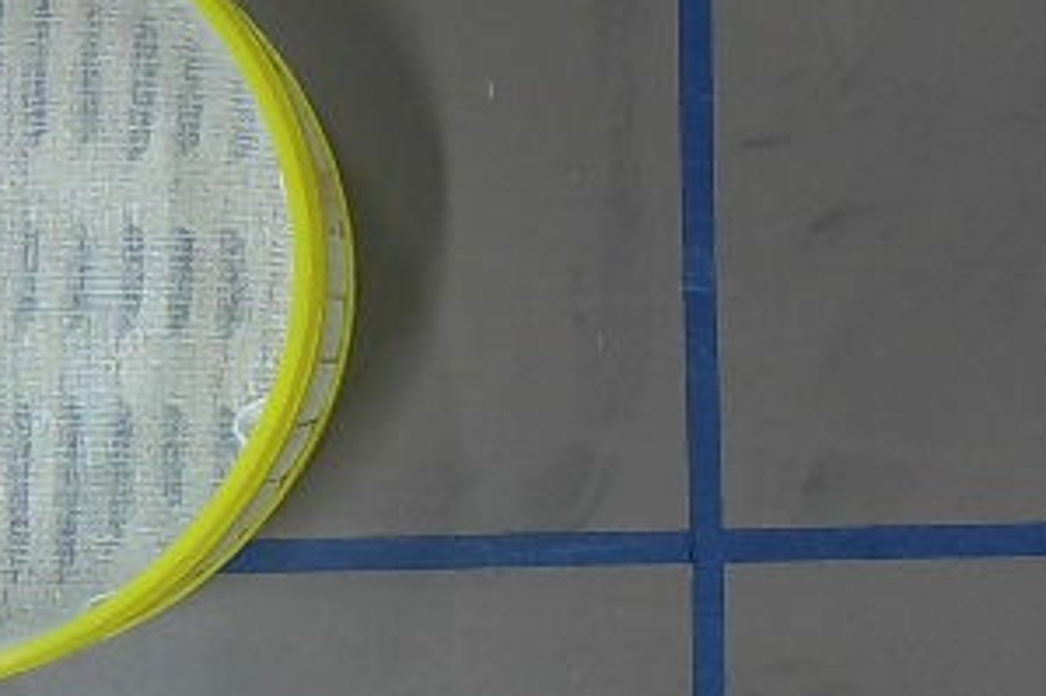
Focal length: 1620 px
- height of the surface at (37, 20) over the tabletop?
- Approx. 0.031 metres.
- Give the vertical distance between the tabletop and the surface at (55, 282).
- Approx. 0.030 metres.
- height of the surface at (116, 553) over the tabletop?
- Approx. 0.030 metres.
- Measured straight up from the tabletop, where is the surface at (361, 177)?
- Approx. 0.000 metres.
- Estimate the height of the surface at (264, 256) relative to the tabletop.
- Approx. 0.031 metres.
